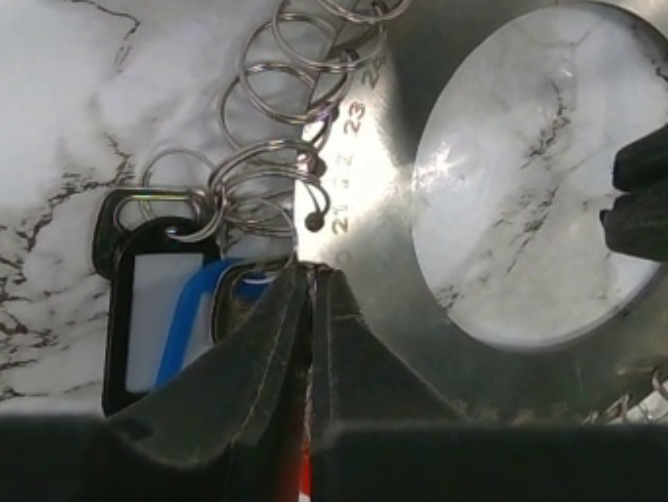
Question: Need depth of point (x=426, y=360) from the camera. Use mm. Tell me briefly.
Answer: Close to 183 millimeters.

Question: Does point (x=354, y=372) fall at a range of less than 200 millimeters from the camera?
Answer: yes

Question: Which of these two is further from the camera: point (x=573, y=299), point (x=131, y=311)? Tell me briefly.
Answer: Point (x=573, y=299), it's more distant.

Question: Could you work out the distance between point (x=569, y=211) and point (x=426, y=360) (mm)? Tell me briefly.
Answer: Somewhere around 52 millimeters.

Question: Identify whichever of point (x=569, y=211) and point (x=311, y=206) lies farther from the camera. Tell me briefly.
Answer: That would be point (x=569, y=211).

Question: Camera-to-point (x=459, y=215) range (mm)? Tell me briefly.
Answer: Looks like 180 millimeters.

